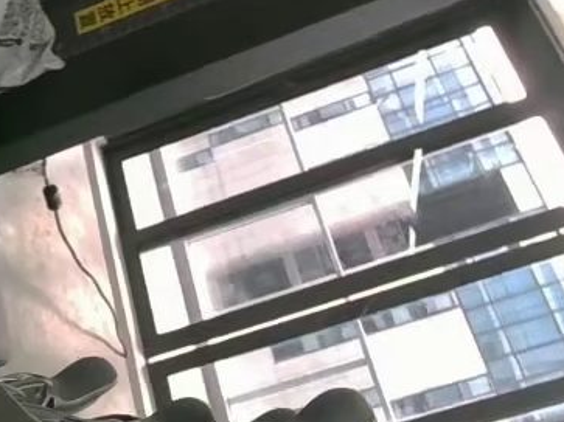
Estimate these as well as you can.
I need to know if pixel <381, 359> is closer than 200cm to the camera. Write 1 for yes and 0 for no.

0

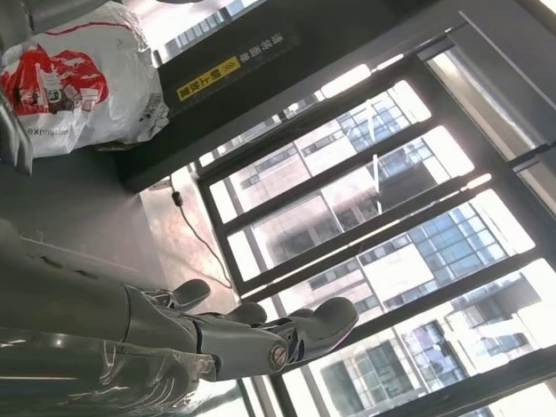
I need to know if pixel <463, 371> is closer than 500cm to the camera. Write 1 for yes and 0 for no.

1

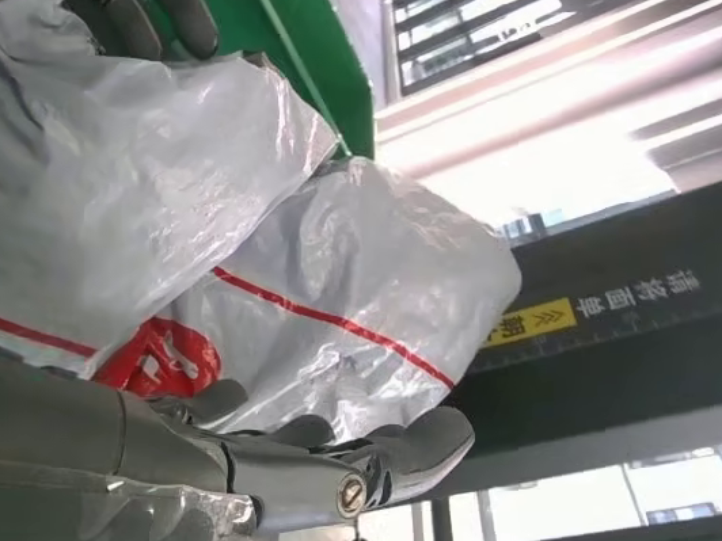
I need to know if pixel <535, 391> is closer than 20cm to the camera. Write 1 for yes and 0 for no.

0

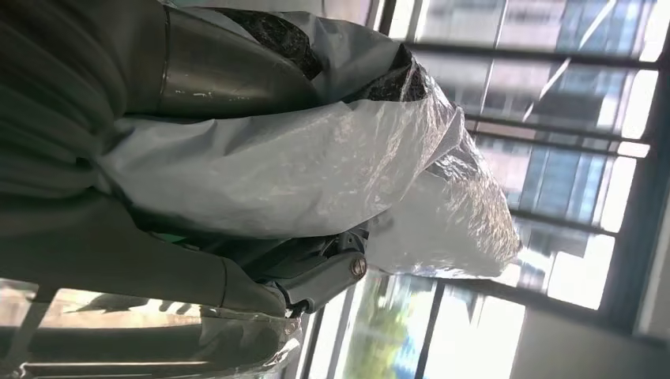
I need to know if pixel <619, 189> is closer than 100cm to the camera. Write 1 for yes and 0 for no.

0

